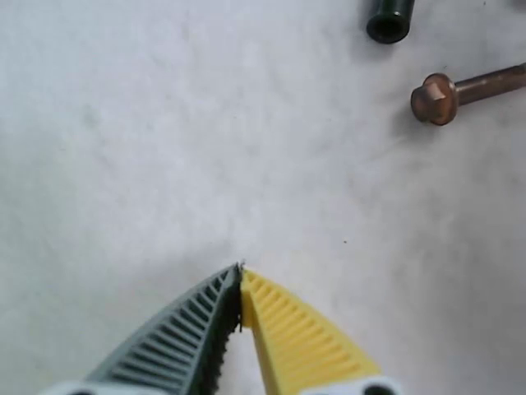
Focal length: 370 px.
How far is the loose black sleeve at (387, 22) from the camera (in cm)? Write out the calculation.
Real span ≈ 1.8 cm
Opposite edges: (367, 22), (410, 22)
Span in pixels = 410 − 367 = 43 px
Depth = focal length × real span / span in pixels = 370 × 1.8 / 43 = 15.5 cm
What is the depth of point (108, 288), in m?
0.147
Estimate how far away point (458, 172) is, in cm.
15.3
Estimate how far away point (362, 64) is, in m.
0.167
